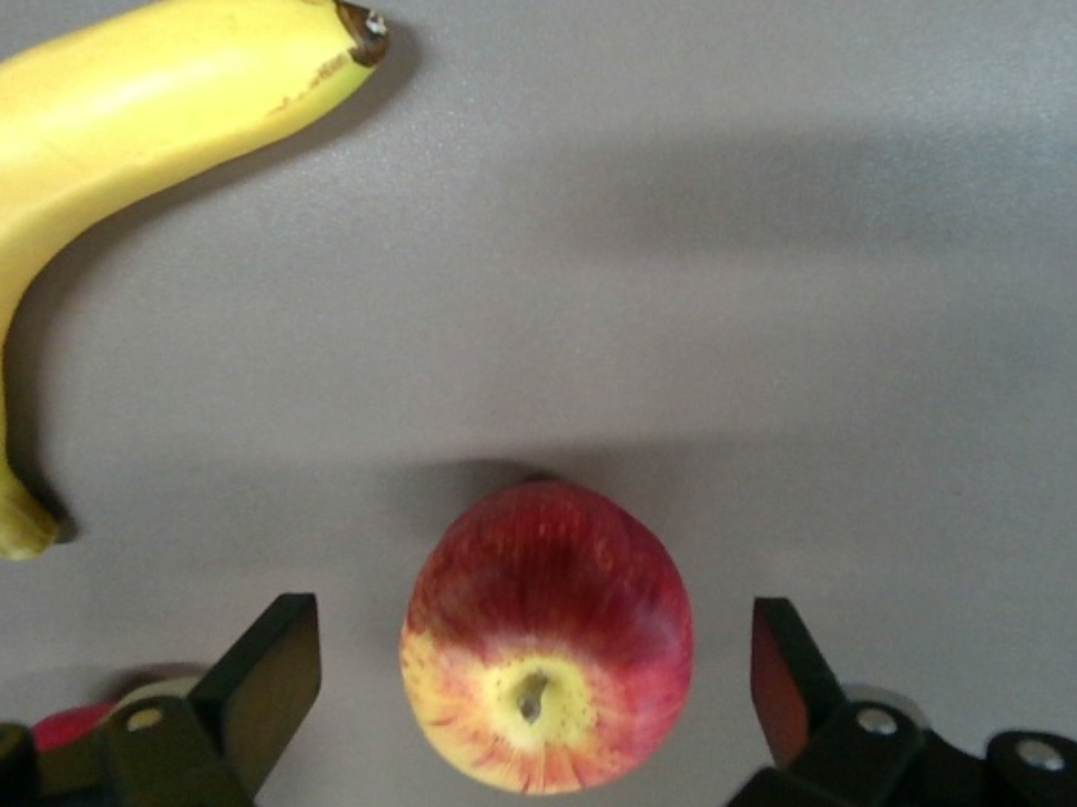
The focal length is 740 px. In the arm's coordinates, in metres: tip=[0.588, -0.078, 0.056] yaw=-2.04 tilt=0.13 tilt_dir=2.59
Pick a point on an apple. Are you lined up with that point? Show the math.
Apple: pixel (547, 631)
Where the gripper would land: (535, 635)
Offset right in the image ≈ 0.003 m
Offset up in the image ≈ 0.001 m
Image right, in the arm's axes = (cos(yaw), sin(yaw)) = (cos(-2.04), sin(-2.04)) = (-0.452, -0.892)
Image up, in the arm's axes = (-sin(yaw), cos(yaw)) = (0.892, -0.452)
Move = offset right * image right + offset up * image up = 0.003 * (-0.452, -0.892) + 0.001 * (0.892, -0.452) = (0.000, -0.003) m
Target = tip + move = (0.588, -0.078) + (0.000, -0.003) = (0.588, -0.081) m
Length of the move = sqrt(0.000^2 + (-0.003)^2) = 0.003 m
Lined up (within 0.02 m)? 0.003 < 0.02, so yes
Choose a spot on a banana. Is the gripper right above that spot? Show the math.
Banana: pixel (111, 143)
Where the gripper would land: (535, 635)
Offset right in the image ≈ -0.096 m
Offset up in the image ≈ 0.110 m
Image right, in the arm's axes = (cos(yaw), sin(yaw)) = (cos(-2.04), sin(-2.04)) = (-0.452, -0.892)
Image up, in the arm's axes = (-sin(yaw), cos(yaw)) = (0.892, -0.452)
Move = offset right * image right + offset up * image up = -0.096 * (-0.452, -0.892) + 0.110 * (0.892, -0.452) = (0.142, 0.036) m
Target = tip + move = (0.588, -0.078) + (0.142, 0.036) = (0.730, -0.042) m
Length of the move = sqrt(0.142^2 + 0.036^2) = 0.146 m
Lined up (within 0.02 m)? 0.146 >= 0.02, so no
